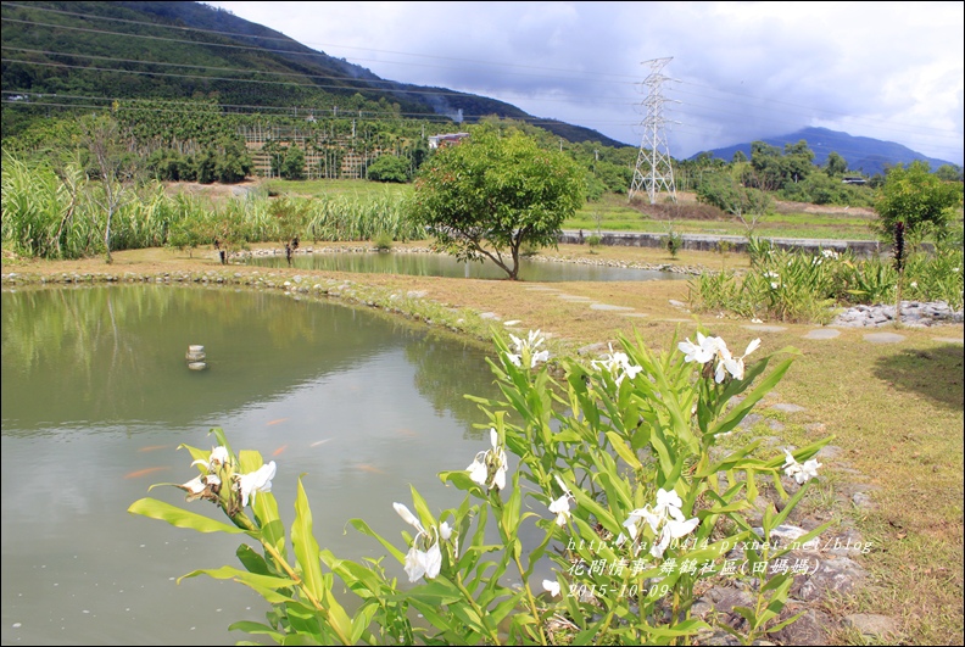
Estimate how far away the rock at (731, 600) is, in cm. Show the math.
Endpoints: (706, 596), (752, 597)
True span ≈ 15.1 cm
Span in pixels = sqrt((752 - 706)^2 + (597 - 596)^2) = 46 px
Focal length ≈ 700 px
Distance from the camera = focal length * true span / span in pixels = 700 * 15.1 / 46 = 229.8 cm
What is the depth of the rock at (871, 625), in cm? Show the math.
Endpoints: (844, 621), (898, 628)
True span ≈ 15.8 cm
Span in pixels = sqrt((898 - 844)^2 + (628 - 621)^2) = 54 px
Distance from the camera = focal length * true span / span in pixels = 700 * 15.8 / 54 = 204.8 cm
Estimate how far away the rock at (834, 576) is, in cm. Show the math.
Endpoints: (795, 579), (867, 576)
True span ≈ 23.5 cm
Span in pixels = sqrt((867 - 795)^2 + (579 - 576)^2) = 72 px
Distance from the camera = focal length * true span / span in pixels = 700 * 23.5 / 72 = 228.5 cm
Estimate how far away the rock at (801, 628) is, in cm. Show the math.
Endpoints: (770, 635), (830, 635)
True span ≈ 17.6 cm
Span in pixels = 830 - 770 = 60 px
Distance from the camera = focal length * true span / span in pixels = 700 * 17.6 / 60 = 205.3 cm
